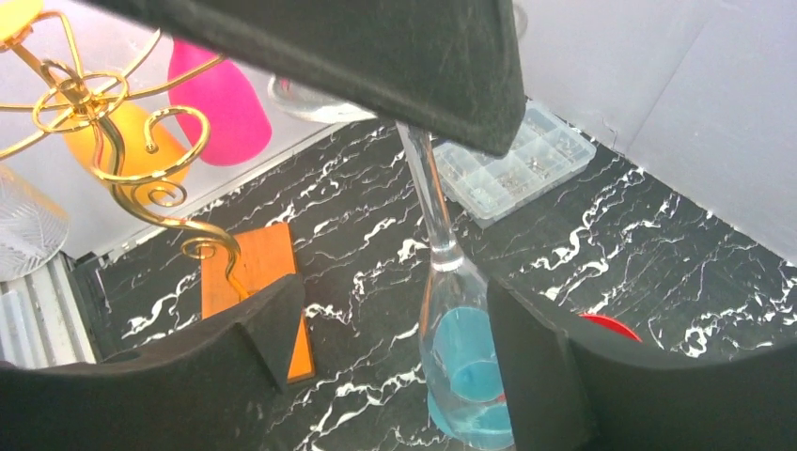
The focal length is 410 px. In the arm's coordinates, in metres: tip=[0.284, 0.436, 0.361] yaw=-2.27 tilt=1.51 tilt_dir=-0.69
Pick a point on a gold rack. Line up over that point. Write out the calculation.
Gold rack: pixel (89, 103)
Going straight down, the gripper lands at: (418, 442)
Error right in the picture ≈ -0.189 m
Error up in the picture ≈ 0.140 m
Picture right, in the arm's axes = (cos(yaw), sin(yaw)) = (cos(-2.27), sin(-2.27)) = (-0.644, -0.765)
Picture up, in the arm's axes = (-sin(yaw), cos(yaw)) = (0.765, -0.644)
Move = error right × picture right + error up × picture up = -0.189 × (-0.644, -0.765) + 0.140 × (0.765, -0.644) = (0.229, 0.054) m
Target = tip + move = (0.284, 0.436) + (0.229, 0.054) = (0.513, 0.490) m
Distance to move = √(0.229² + 0.054²) = 0.235 m
Lined up to begin with (within 0.02 m)? 0.235 ≥ 0.02, so no
